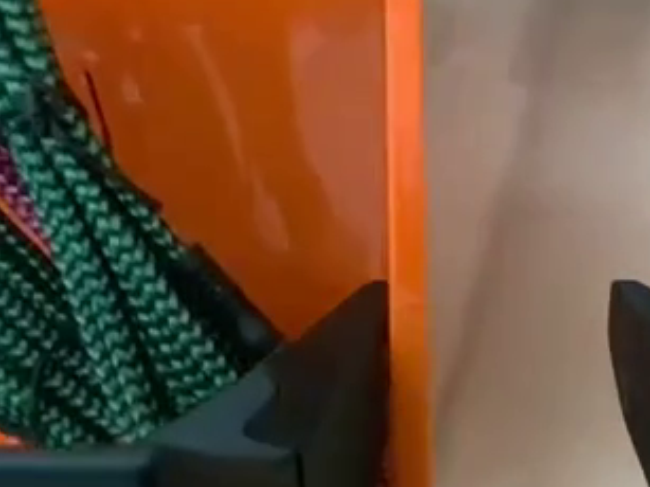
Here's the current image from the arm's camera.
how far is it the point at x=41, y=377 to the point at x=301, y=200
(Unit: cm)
about 6 centimeters
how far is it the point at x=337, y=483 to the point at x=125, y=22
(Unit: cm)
about 12 centimeters
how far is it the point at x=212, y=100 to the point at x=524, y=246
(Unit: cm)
about 7 centimeters
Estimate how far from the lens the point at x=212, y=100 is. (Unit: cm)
about 15 centimeters
